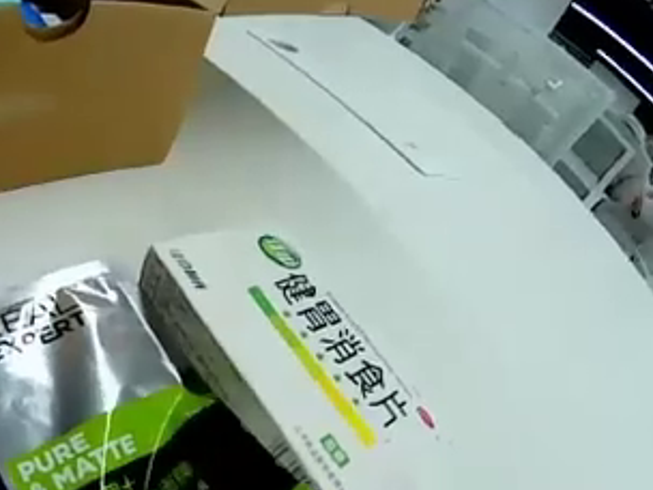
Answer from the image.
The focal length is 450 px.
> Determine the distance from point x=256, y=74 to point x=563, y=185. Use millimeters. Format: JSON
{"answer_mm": 691}
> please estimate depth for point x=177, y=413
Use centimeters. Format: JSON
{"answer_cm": 12.9}
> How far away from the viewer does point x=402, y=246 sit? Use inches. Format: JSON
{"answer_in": 11.6}
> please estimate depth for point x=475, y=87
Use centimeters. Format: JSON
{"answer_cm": 103.1}
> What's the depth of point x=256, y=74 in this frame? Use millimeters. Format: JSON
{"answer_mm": 409}
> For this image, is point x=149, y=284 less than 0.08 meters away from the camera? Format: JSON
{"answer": false}
